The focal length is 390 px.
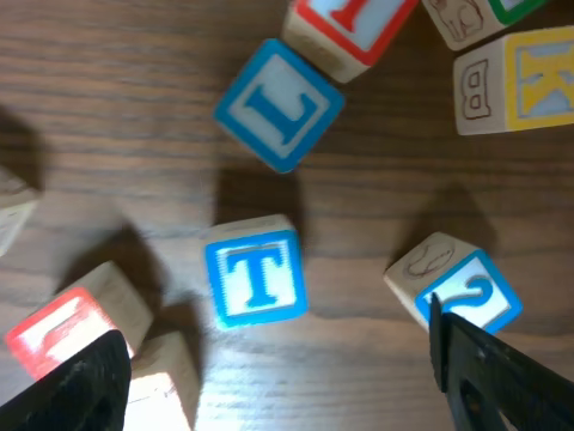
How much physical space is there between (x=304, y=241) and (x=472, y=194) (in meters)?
0.072

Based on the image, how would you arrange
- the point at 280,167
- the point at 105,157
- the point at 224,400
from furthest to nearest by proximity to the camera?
the point at 224,400
the point at 105,157
the point at 280,167

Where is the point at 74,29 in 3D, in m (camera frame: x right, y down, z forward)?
(-0.076, -0.067, 0.135)

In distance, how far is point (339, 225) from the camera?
15.8 centimetres

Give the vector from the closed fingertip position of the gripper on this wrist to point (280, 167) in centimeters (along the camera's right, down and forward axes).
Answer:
(0.2, -5.0, 2.7)

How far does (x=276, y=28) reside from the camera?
14.3 centimetres

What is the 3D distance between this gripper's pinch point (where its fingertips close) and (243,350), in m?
0.071

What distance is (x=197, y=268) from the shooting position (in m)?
0.154

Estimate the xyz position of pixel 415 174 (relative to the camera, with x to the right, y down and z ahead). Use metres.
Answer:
(0.052, -0.017, 0.158)

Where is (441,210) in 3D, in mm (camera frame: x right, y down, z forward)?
(63, -2, 162)

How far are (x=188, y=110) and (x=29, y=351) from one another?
3.84 inches

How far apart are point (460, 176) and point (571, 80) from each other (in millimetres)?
48

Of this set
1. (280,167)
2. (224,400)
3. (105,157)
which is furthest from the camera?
(224,400)

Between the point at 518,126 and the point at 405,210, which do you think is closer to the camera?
the point at 518,126

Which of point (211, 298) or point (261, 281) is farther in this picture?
point (211, 298)

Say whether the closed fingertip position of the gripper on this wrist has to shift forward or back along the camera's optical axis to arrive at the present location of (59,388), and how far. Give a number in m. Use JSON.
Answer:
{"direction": "back", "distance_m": 0.031}

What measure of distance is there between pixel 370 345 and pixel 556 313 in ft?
0.279

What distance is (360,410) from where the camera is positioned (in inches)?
6.78

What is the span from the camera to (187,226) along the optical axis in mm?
151

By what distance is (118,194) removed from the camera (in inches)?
5.73

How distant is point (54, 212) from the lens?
14.4 centimetres

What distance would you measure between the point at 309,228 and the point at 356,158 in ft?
0.109

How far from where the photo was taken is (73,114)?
0.457ft

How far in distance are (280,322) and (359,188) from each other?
64mm

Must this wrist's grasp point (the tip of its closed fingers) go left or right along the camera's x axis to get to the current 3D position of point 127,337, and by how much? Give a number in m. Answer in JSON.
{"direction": "left", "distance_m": 0.050}

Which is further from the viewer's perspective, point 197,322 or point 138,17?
point 197,322

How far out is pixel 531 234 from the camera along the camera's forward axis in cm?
16.8
